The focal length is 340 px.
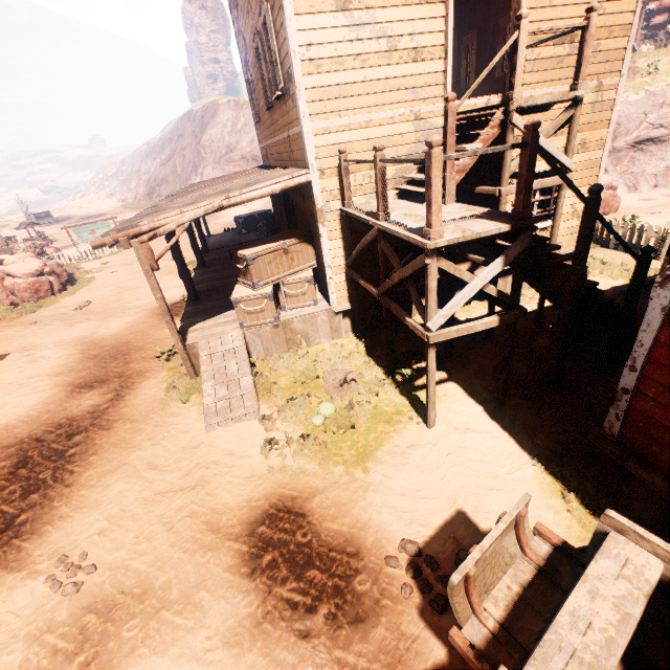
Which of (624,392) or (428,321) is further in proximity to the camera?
(428,321)

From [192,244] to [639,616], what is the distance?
1471 cm

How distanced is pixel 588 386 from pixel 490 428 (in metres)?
2.25

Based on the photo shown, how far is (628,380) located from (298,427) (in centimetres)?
500

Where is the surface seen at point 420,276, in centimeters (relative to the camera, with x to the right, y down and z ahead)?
(230, -156, 902)

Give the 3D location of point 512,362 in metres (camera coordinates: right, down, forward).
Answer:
(3.86, 0.60, 7.29)

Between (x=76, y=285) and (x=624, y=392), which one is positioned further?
(x=76, y=285)

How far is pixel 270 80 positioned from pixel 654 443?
10.6 meters

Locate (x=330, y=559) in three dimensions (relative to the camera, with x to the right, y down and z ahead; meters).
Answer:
(-0.06, 2.92, 4.36)

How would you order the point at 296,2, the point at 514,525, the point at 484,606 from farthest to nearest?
1. the point at 296,2
2. the point at 514,525
3. the point at 484,606

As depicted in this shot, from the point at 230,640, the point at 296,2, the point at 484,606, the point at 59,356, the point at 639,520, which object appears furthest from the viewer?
the point at 59,356

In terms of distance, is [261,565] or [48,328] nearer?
[261,565]

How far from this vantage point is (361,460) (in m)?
5.61

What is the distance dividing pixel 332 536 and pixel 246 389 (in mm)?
3627

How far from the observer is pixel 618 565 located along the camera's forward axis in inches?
102

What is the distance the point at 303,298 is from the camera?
29.0ft

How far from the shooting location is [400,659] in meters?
3.44

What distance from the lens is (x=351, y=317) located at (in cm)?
912

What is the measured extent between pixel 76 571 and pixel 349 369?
5631 mm

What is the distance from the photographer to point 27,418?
26.3 feet

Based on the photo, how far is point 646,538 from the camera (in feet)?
8.61

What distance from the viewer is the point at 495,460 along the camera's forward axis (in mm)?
5277

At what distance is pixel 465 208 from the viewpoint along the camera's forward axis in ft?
18.6
